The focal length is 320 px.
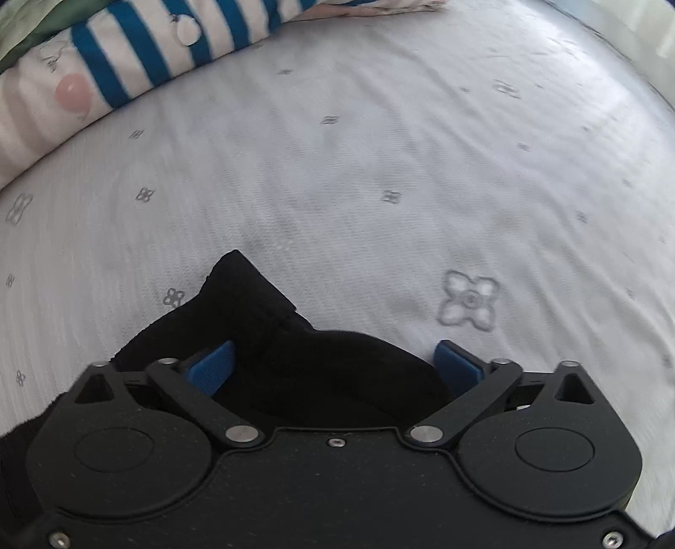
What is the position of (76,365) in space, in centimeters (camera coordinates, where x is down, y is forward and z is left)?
(5.9, 13.1, 15.5)

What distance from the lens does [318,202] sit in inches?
7.24

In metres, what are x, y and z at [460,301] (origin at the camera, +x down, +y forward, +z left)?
(0.020, 0.165, -0.069)

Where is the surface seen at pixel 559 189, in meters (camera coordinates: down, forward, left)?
(-0.064, 0.211, -0.187)

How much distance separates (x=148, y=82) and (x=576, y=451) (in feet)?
1.19

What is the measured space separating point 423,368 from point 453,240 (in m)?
0.08

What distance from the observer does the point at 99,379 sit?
7.2cm

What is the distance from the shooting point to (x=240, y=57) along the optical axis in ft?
0.82

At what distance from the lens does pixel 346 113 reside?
0.718 ft

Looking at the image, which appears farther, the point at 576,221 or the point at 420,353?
the point at 576,221

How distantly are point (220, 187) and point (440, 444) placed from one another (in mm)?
182

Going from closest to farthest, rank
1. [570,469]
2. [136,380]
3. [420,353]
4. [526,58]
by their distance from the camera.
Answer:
[570,469] → [136,380] → [420,353] → [526,58]

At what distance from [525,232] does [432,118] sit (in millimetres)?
116

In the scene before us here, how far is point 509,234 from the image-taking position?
18.6 centimetres

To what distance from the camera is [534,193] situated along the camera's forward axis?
20.4cm

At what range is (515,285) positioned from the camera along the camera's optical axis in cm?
17.2

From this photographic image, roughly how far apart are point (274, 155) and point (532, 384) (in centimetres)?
19.1

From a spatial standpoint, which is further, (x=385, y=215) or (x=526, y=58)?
(x=526, y=58)

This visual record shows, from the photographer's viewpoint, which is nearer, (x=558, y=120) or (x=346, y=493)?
(x=346, y=493)

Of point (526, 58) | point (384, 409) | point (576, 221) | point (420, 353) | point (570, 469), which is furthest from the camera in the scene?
point (526, 58)

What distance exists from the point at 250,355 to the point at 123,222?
0.414 feet

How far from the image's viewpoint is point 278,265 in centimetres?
16.7

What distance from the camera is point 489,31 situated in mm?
342
